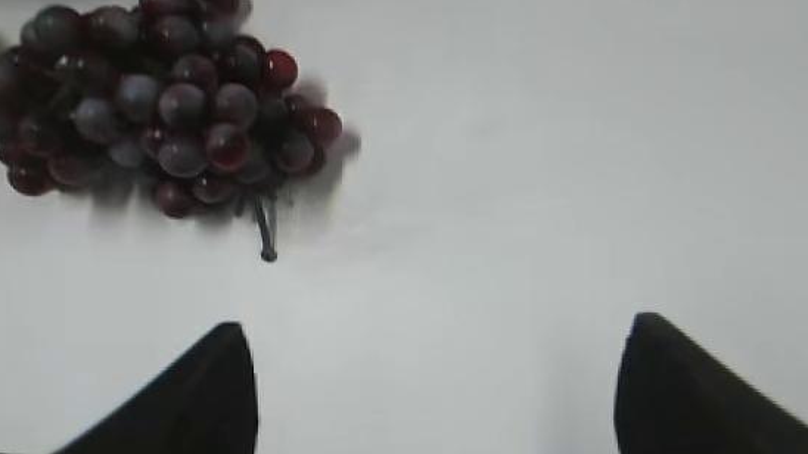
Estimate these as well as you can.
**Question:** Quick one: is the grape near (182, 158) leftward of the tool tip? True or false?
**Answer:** True

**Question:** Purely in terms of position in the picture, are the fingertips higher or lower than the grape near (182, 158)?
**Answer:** Lower

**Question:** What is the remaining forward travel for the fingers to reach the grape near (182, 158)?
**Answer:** 6.0 inches

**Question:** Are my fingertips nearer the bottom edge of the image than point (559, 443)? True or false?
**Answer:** False

